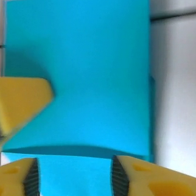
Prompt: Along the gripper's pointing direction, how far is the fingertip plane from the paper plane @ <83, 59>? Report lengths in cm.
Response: approximately 6.8 centimetres

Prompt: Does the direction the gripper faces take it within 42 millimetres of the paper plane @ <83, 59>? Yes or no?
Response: yes

